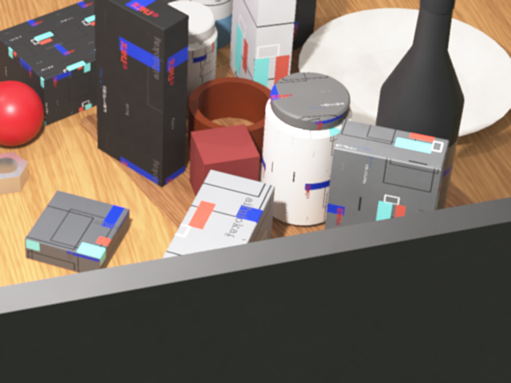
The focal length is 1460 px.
does the jar at (303, 144) sit further than 300 cm away from the lens
(yes/no) Answer: no
What's the distance to the box at (142, 85) from the camera position? Use cm. Answer: 141 cm
What depth does the camera see pixel (122, 289) at? Use cm. Answer: 80 cm
